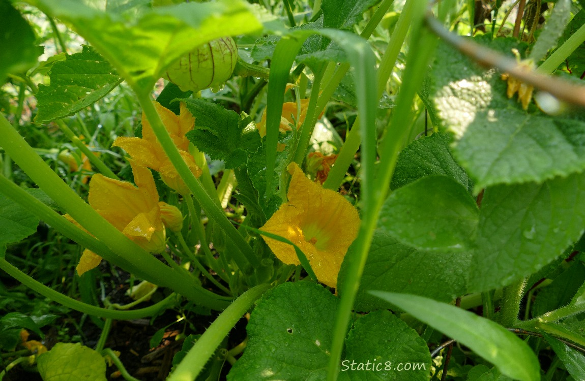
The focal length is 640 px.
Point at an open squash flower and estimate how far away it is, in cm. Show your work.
Position in the image: (313, 226)
Opposite edges: (289, 165), (336, 286)
Size in pixels = sqrt((336 - 289)^2 + (286 - 165)^2) = 130 px
True size: about 14.3 cm
Depth = focal length * true size / size in pixels = 640 * 14.3 / 130 = 70.4 cm
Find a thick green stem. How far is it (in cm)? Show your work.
Position in the image: (197, 187)
Opposite edges: (139, 93), (253, 266)
Size in pixels = sqrt((253 - 139)^2 + (266 - 93)^2) = 207 px
True size: about 20.2 cm
Depth = focal length * true size / size in pixels = 640 * 20.2 / 207 = 62.5 cm
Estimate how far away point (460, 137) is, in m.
0.455
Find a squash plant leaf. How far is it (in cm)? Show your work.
Position in the image: (408, 272)
Opposite edges: (339, 275), (467, 271)
Size in pixels = sqrt((467 - 339)^2 + (275 - 271)^2) = 128 px
True size: about 12.1 cm
Depth = focal length * true size / size in pixels = 640 * 12.1 / 128 = 60.5 cm
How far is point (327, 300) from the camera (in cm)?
63.5
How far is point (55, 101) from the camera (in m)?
0.676
